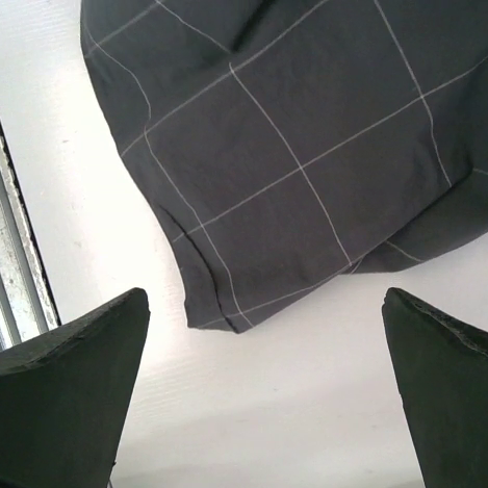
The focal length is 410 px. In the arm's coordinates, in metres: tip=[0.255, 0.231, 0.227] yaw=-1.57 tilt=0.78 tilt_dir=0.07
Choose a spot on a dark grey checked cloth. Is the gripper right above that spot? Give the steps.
Dark grey checked cloth: pixel (306, 140)
Spot straight below the gripper: (279, 244)
Offset right in the image: about 0.021 m
Offset up in the image: about 0.084 m
Image right, in the arm's axes = (cos(yaw), sin(yaw)) = (cos(-1.57), sin(-1.57)) = (0.001, -1.000)
Image up, in the arm's axes = (-sin(yaw), cos(yaw)) = (1.000, 0.001)
Move = offset right * image right + offset up * image up = 0.021 * (0.001, -1.000) + 0.084 * (1.000, 0.001) = (0.084, -0.021) m
New position = tip + move = (0.255, 0.231) + (0.084, -0.021) = (0.339, 0.210) m
Distance to move = sqrt(0.084^2 + (-0.021)^2) = 0.087 m
Lined up (within 0.02 m)? 0.087 >= 0.02, so no
